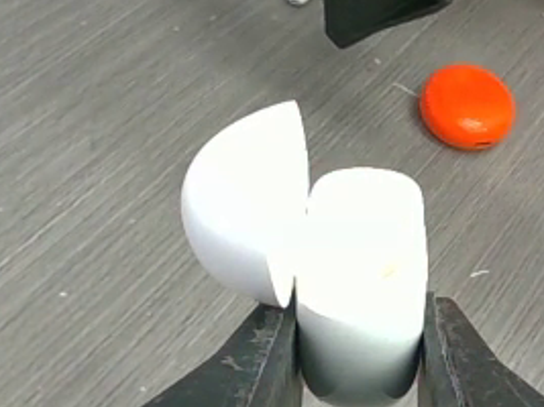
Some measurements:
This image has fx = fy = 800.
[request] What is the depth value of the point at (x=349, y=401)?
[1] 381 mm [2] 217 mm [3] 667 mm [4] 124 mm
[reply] 4
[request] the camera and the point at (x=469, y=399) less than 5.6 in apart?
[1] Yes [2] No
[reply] 1
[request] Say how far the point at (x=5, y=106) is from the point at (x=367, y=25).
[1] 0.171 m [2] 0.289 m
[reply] 1
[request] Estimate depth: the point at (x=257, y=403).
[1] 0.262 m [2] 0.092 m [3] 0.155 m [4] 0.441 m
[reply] 2
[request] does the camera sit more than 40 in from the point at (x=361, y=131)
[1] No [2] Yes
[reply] 1
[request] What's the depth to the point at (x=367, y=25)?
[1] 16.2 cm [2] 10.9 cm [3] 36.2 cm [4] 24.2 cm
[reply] 3
